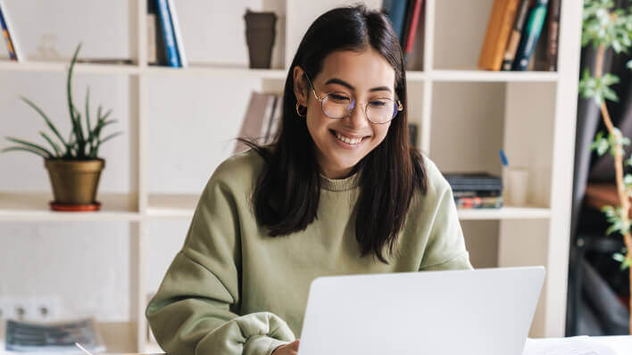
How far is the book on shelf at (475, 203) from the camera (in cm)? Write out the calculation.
Edges: (455, 202), (502, 202)
Actual span ~ 13.9 cm
Apparent span = 502 - 455 = 47 px
Focal length ~ 780 px
Distance = focal length * actual span / apparent span = 780 * 13.9 / 47 = 230.7 cm
